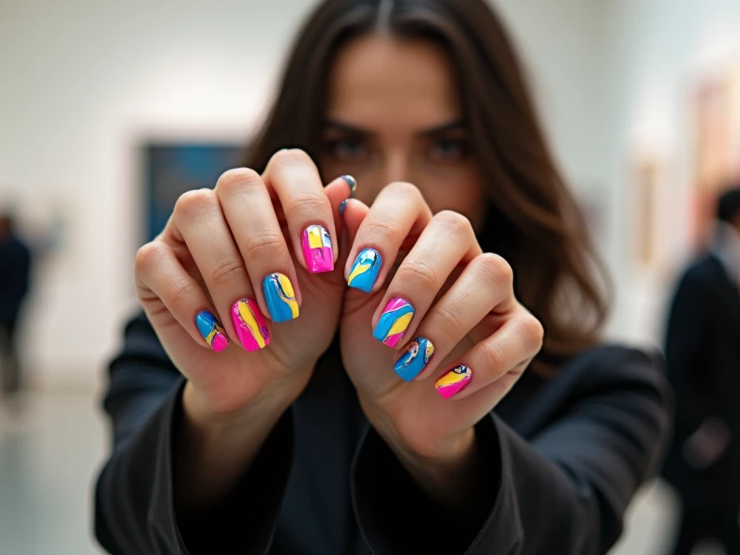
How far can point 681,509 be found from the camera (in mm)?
4579

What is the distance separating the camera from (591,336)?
166 cm

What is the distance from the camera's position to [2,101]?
1183 cm

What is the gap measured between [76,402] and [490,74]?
993cm

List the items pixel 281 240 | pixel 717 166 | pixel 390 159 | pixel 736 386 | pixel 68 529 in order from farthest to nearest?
pixel 717 166
pixel 68 529
pixel 736 386
pixel 390 159
pixel 281 240

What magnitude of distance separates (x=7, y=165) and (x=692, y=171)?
8.56m

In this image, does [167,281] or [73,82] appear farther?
[73,82]

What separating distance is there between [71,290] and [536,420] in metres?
11.4

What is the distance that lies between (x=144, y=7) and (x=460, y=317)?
12109 mm

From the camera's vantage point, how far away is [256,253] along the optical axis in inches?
33.9

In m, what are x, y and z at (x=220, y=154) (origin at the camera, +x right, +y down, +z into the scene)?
(-2.05, -1.69, 12.28)

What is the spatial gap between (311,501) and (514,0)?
12.1m

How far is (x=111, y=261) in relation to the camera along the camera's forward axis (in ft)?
39.7

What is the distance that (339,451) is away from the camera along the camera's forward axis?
1368 millimetres

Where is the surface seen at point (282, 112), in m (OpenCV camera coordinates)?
(-0.15, -0.28, 1.54)

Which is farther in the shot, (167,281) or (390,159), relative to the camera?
(390,159)

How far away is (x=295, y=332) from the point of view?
1.03m

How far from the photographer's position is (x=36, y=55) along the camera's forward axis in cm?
1189

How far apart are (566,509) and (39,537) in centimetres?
503

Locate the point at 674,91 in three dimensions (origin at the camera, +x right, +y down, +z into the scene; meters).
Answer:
(3.28, -2.00, 9.67)

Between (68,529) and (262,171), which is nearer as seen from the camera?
(262,171)

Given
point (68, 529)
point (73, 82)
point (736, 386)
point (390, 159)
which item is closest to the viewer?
point (390, 159)

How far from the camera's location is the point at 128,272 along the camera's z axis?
1203 cm
